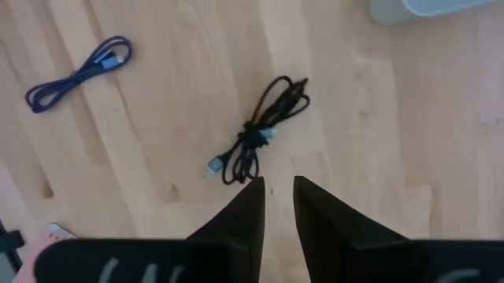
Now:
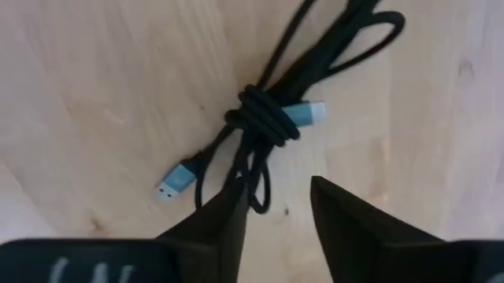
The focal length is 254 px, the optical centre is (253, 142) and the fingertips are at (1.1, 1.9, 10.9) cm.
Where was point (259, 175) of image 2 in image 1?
[249, 159]
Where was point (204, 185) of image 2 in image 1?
[226, 170]
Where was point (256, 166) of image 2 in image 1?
[250, 156]
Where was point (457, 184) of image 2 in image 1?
[378, 182]
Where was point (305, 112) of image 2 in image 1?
[268, 132]
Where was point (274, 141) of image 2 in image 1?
[257, 145]
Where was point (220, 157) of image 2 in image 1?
[234, 155]
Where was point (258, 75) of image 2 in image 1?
[251, 116]
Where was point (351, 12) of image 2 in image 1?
[286, 92]
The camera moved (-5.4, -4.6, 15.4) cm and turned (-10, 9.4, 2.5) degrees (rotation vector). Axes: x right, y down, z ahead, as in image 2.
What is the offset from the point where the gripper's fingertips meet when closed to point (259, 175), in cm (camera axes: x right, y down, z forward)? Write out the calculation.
Same point in image 1: (249, 159)
Lens distortion: small
With the camera's turn undone = (249, 159) rotated by (10, -9.4, -2.5) degrees = (206, 115)
Shift in y = 115 − 175 = -60 px
Pixels from centre = 115 − 142 = -27 px
Depth = (focal length × move down − pixels from centre × move ahead) / shift = (254 × (-4.6) − (-27) × 15.4) / (-60) = (-1168.4 − (-415.8)) / (-60) = -752.6 / (-60) = 12.5 cm
Right of the camera = (x − centre x) × depth / focal length = (259 − 253) × 12.5 / 254 = 0.3 cm
Down from the camera = (y − centre y) × depth / focal length = (175 − 142) × 12.5 / 254 = 1.6 cm
From the fingertips = (right, down, depth) − fingertips = (0.3, 1.6, 12.5) − (1.1, 1.9, 10.9) = (-0.8, -0.3, 1.6) cm
If I closed now, would that point be between the fingertips? no
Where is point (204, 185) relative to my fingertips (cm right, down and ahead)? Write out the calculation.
Same point in image 1: (226, 170)
Lens distortion: small
With the camera's turn undone = (226, 170) rotated by (10, -9.4, -2.5) degrees = (183, 128)
Shift in y = 128 − 185 = -57 px
Pixels from centre = 128 − 142 = -14 px
Depth = (focal length × move down − pixels from centre × move ahead) / shift = (254 × (-4.6) − (-14) × 15.4) / (-57) = (-1168.4 − (-215.6)) / (-57) = -952.8 / (-57) = 16.7 cm
Right of the camera = (x − centre x) × depth / focal length = (204 − 253) × 16.7 / 254 = -3.2 cm
Down from the camera = (y − centre y) × depth / focal length = (185 − 142) × 16.7 / 254 = 2.8 cm
From the fingertips = (right, down, depth) − fingertips = (-3.2, 2.8, 16.7) − (1.1, 1.9, 10.9) = (-4.3, 0.9, 5.8) cm
If I closed now, would that point be between the fingertips? no
